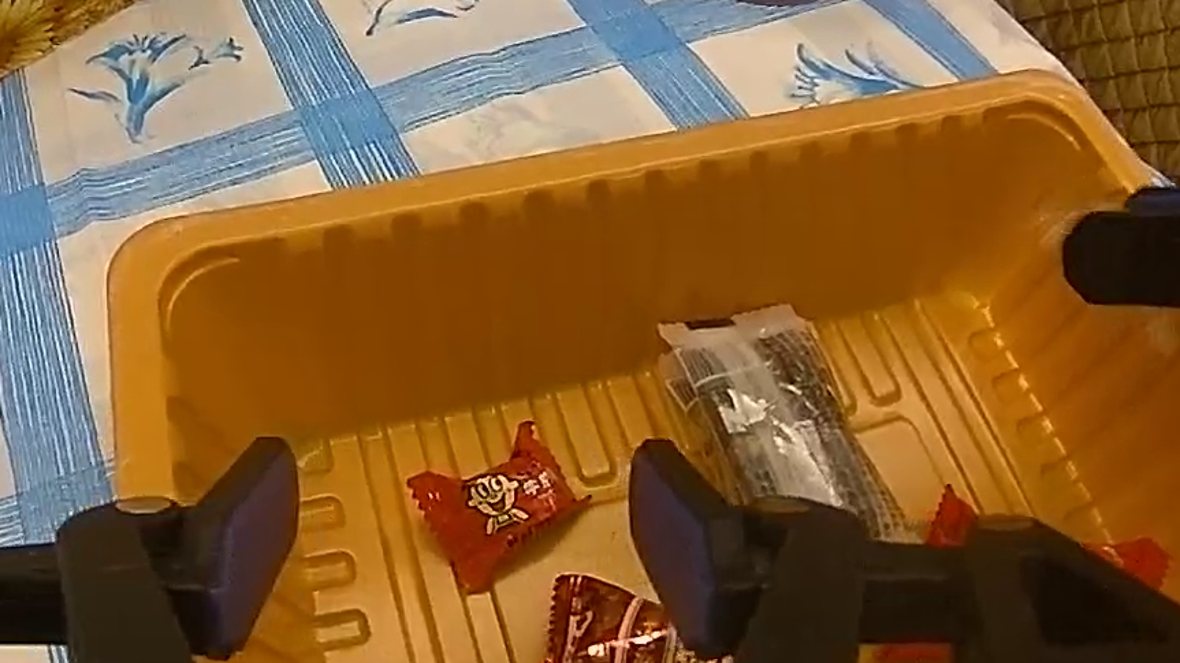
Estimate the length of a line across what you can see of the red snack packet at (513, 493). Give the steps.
True span ≈ 3.4 cm
Opposite edges: (437, 539), (558, 467)
Span in pixels = √((558 - 437)² + (539 - 467)²) = 141 px
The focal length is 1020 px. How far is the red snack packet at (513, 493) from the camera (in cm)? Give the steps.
Distance = focal length · true span / span in pixels = 1020 · 3.4 / 141 = 24.6 cm
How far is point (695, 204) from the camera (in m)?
0.25
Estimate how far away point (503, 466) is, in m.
0.24
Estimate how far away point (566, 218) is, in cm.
24.5
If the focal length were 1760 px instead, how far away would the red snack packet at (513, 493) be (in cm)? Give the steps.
Distance = focal length · true span / span in pixels = 1760 · 3.4 / 141 = 42.4 cm
